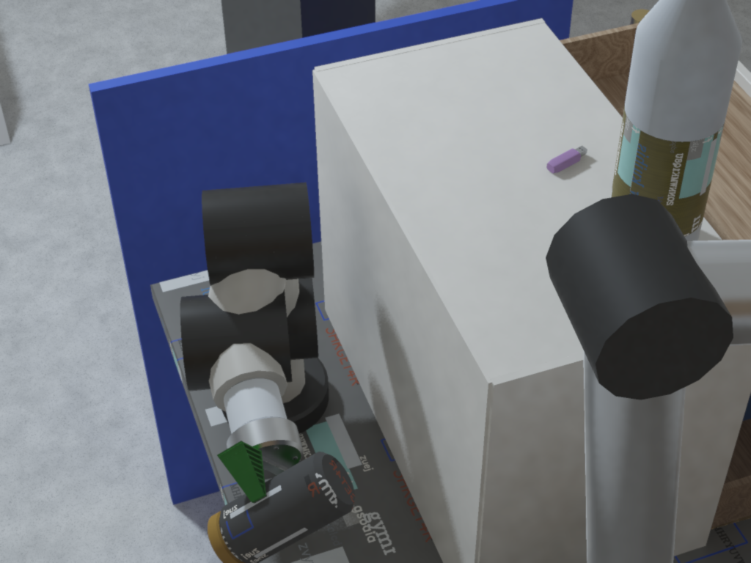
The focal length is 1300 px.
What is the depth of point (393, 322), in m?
1.399
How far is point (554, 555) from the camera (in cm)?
136.2
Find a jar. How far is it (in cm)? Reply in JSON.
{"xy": [282, 511], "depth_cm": 125.8}
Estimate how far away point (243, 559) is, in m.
1.284
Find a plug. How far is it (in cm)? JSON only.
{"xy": [566, 159], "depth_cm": 133.1}
